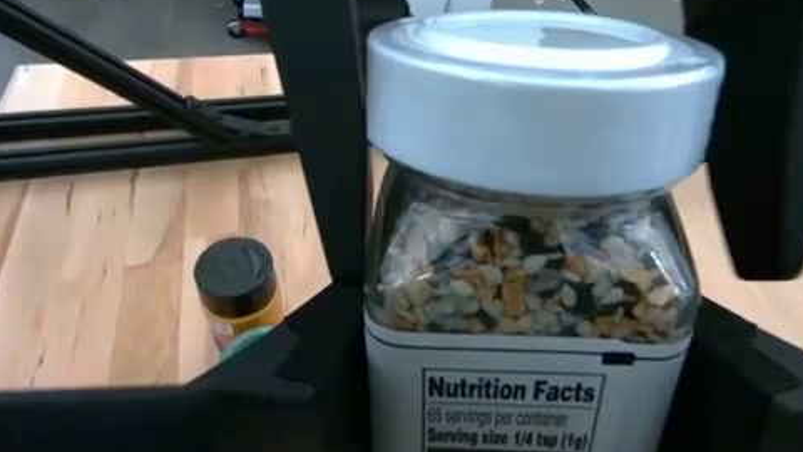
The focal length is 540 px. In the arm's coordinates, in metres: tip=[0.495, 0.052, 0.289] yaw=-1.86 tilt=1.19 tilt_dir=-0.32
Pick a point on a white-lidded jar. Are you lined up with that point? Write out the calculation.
White-lidded jar: pixel (537, 258)
Spot straight below the gripper: (505, 278)
Gap right in the picture ≈ -0.003 m
Gap up in the picture ≈ -0.027 m, after correcting for the viewing angle (in raw pixels, the point is above the landing spot)
Picture right, in the arm's axes = (cos(yaw), sin(yaw)) = (cos(-1.86), sin(-1.86)) = (-0.285, -0.958)
Picture up, in the arm's axes = (-sin(yaw), cos(yaw)) = (0.958, -0.285)
Move = gap right × picture right + gap up × picture up = -0.003 × (-0.285, -0.958) + (-0.027) × (0.958, -0.285) = (-0.025, 0.011) m
New position = tip + move = (0.495, 0.052) + (-0.025, 0.011) = (0.470, 0.063) m
Length of the move = √((-0.025)² + 0.011²) = 0.027 m
Lined up (within 0.02 m)? 0.027 ≥ 0.02, so no
